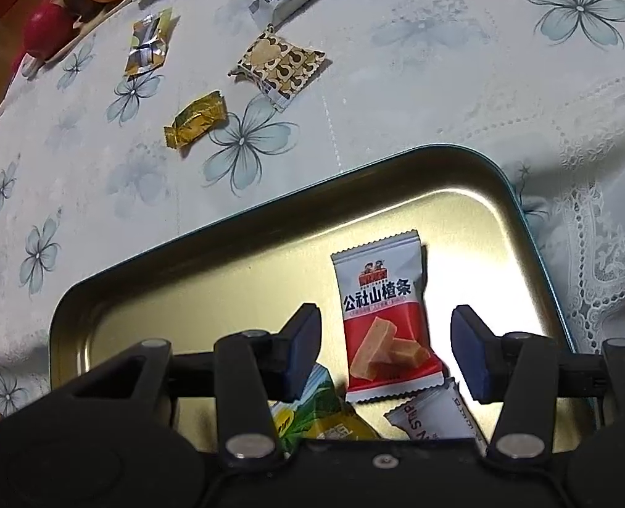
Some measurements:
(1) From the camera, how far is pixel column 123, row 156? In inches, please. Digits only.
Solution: 15.0
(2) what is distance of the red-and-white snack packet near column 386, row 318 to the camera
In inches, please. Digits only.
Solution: 8.4
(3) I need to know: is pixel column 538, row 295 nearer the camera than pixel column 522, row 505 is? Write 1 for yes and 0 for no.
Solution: 0
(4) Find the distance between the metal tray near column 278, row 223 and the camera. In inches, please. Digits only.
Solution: 10.1
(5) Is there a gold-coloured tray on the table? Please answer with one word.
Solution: Yes
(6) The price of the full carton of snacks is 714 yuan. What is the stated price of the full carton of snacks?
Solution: 714 yuan
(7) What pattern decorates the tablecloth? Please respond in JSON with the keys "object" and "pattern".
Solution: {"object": "tablecloth", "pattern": "floral"}
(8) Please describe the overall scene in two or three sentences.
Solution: A black gripper is positioned over a shiny gold-coloured tray that holds several wrapped snacks, including a red and white packet with Chinese characters. The tray rests on a pale tablecloth with blue-grey flowers. Further small wrapped items lie on the cloth beyond the tray.
